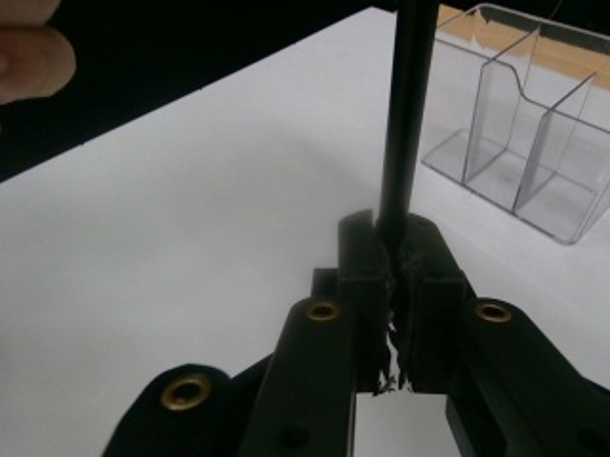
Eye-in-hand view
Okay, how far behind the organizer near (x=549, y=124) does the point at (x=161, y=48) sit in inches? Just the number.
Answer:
13.9
